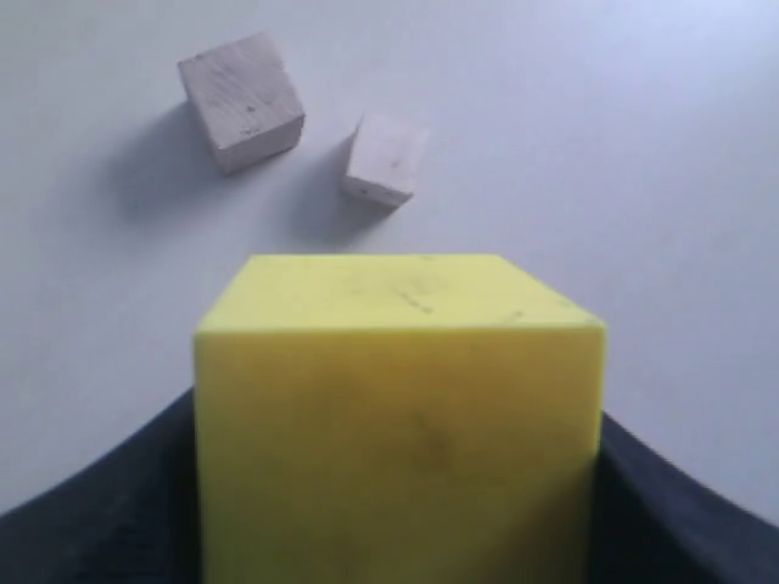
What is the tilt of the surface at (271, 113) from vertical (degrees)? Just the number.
89
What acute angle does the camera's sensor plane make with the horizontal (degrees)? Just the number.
13
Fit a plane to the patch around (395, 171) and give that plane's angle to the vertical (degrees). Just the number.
88
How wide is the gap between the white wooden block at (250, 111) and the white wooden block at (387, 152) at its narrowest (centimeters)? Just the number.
3
